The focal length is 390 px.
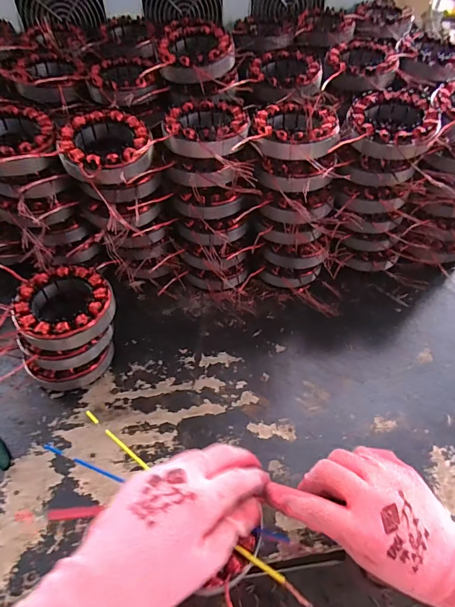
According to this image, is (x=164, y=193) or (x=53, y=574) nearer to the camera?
(x=53, y=574)

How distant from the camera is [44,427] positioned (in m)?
0.382

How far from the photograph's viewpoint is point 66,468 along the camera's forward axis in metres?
0.356

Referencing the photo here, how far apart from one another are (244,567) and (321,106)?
428mm

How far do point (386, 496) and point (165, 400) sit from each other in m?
0.220

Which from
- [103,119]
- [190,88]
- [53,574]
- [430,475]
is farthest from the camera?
[190,88]

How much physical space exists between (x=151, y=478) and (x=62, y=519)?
0.124m

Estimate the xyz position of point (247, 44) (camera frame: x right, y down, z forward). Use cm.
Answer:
(2.8, -35.9, 54.6)

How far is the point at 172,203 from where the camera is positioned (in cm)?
43.4

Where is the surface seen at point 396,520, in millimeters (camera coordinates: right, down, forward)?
(110, 142, 257)

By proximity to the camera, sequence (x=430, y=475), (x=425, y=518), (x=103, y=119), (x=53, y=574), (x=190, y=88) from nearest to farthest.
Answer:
(x=53, y=574)
(x=425, y=518)
(x=430, y=475)
(x=103, y=119)
(x=190, y=88)

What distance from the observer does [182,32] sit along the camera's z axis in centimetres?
45.4

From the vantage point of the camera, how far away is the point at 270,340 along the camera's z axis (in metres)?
0.451

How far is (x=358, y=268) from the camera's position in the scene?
1.639 feet

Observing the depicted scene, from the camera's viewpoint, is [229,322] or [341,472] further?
[229,322]

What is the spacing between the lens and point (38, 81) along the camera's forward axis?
0.440 metres

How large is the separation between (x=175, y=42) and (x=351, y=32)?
0.273 metres

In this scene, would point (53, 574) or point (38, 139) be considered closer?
point (53, 574)

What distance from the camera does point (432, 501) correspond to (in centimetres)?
28.0

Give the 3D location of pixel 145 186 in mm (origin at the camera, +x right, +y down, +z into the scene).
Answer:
(-86, -122, 410)

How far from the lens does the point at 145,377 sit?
0.419m

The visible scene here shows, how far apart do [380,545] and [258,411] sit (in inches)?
6.47

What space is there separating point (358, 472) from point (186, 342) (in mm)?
232
